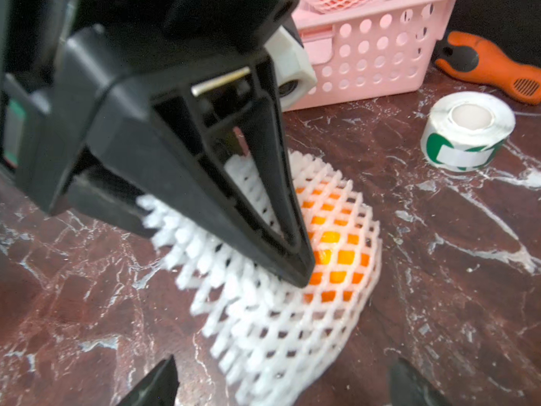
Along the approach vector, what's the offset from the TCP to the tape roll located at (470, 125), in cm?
14 cm.

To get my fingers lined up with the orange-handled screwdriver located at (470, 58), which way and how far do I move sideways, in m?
Right 0.16 m.

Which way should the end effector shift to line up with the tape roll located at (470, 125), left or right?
Right.

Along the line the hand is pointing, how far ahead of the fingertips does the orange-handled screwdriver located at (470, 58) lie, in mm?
202 mm.

